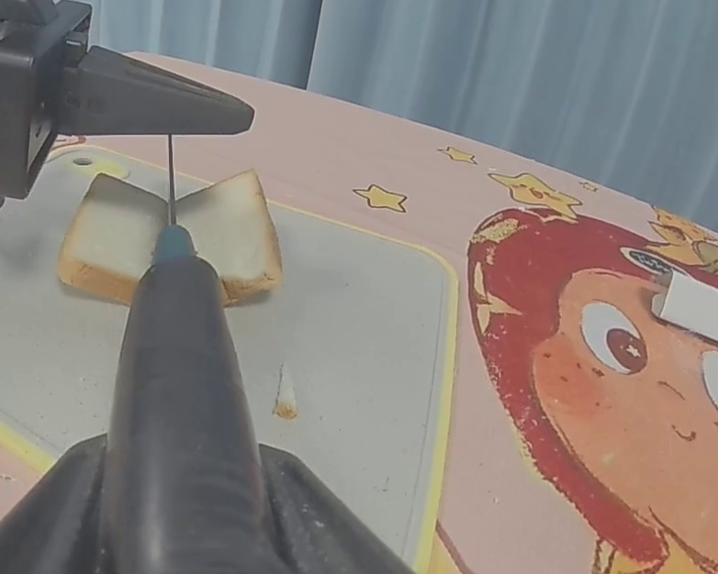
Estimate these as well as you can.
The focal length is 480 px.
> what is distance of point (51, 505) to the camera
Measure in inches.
approximately 2.4 inches
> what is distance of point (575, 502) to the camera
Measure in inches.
approximately 6.7 inches
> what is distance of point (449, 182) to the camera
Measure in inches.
approximately 15.2 inches
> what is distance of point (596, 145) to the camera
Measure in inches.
approximately 35.6 inches
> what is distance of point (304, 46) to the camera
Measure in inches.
approximately 38.2 inches
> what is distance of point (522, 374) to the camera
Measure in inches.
approximately 8.6 inches
